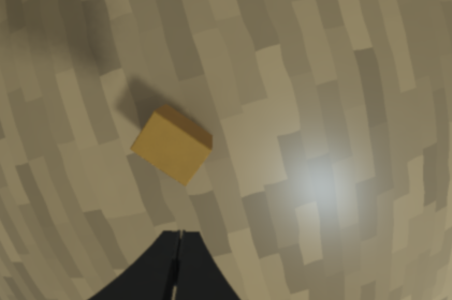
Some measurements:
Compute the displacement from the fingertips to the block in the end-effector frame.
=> Approximately 1.4 cm left, 1.7 cm up and 9.4 cm forward.
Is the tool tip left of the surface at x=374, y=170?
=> Yes.
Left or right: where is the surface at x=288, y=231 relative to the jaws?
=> I'd say right.
